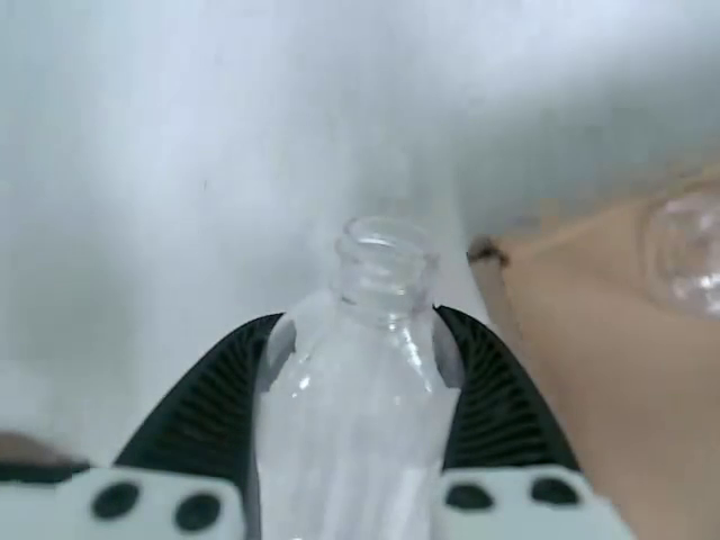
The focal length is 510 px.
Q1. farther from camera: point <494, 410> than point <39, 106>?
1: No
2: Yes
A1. 1: No

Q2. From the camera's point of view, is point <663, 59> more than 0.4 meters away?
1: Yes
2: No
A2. 2: No

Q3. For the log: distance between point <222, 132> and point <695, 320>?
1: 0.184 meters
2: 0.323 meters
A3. 1: 0.184 meters

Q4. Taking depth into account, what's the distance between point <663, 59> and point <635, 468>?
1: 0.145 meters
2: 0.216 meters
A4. 1: 0.145 meters

